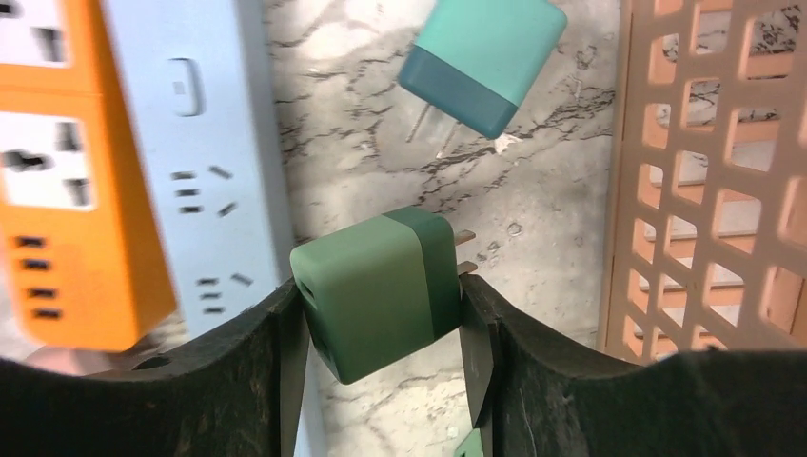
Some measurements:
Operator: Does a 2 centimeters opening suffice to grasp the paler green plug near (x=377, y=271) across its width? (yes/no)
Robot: no
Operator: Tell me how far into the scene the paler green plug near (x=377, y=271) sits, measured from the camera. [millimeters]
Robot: roughly 117 millimeters
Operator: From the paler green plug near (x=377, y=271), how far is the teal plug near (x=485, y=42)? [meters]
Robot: roughly 0.081 meters
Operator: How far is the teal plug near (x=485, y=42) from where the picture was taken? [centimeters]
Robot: roughly 13.1 centimeters
